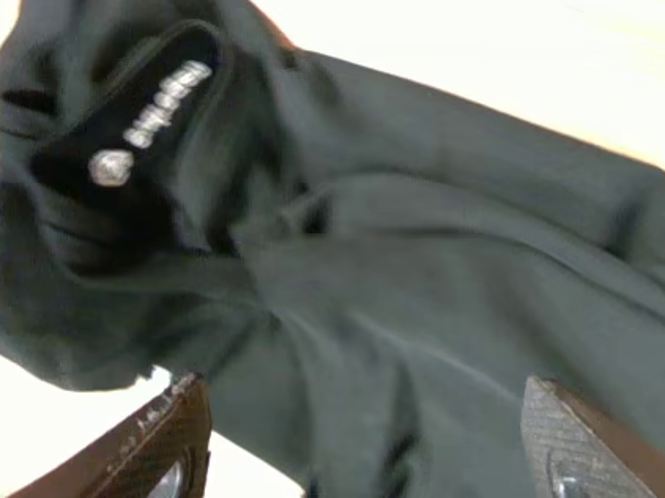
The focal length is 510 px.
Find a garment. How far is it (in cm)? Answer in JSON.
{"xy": [360, 248], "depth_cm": 21.4}
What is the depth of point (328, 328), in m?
0.218
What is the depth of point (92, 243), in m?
0.226
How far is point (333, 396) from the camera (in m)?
0.229
